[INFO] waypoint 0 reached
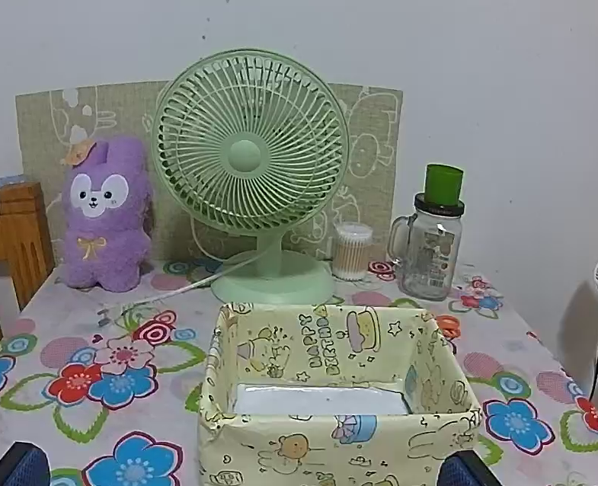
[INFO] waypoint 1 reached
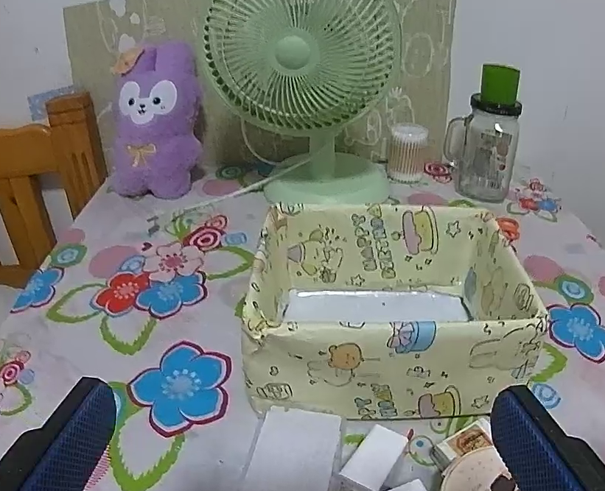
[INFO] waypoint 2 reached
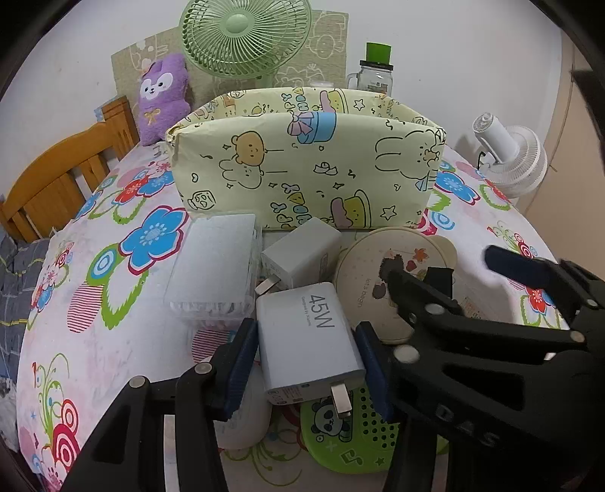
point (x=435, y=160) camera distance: 14cm.
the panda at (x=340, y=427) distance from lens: 10cm.
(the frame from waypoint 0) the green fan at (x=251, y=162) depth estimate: 49cm.
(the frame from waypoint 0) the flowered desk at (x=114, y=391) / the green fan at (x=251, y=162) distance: 28cm.
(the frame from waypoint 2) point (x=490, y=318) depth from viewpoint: 14cm.
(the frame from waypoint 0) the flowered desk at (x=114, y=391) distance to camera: 43cm.
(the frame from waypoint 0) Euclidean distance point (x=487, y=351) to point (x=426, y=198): 22cm.
